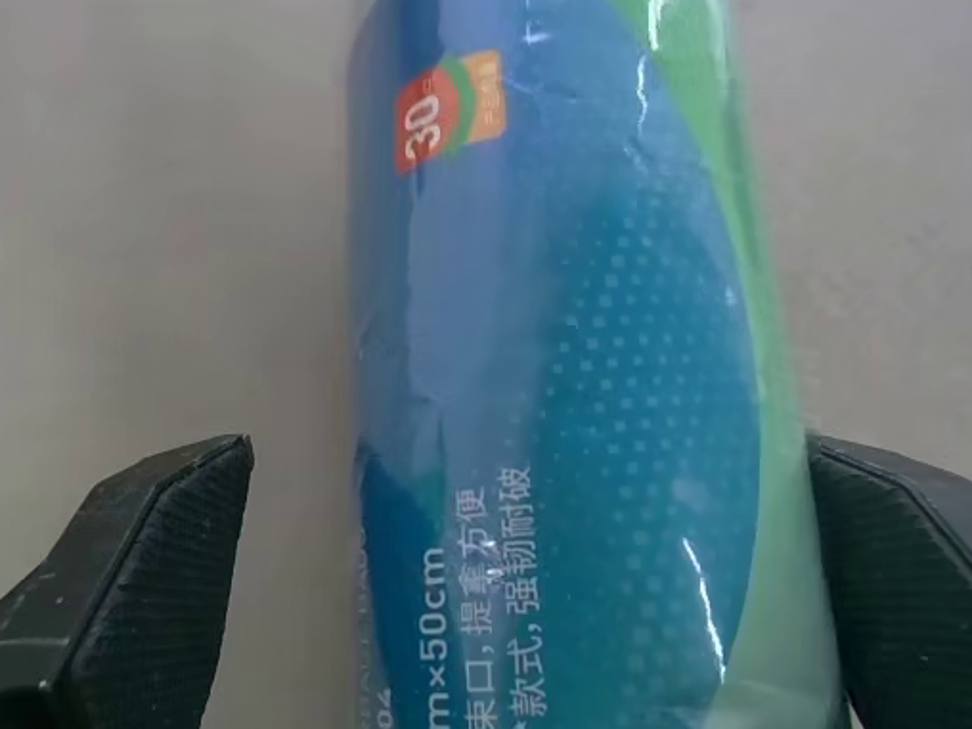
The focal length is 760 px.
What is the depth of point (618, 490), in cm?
7.2
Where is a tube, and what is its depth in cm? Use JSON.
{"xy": [578, 448], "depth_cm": 7.3}
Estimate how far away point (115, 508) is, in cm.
7.2
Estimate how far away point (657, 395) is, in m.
0.07
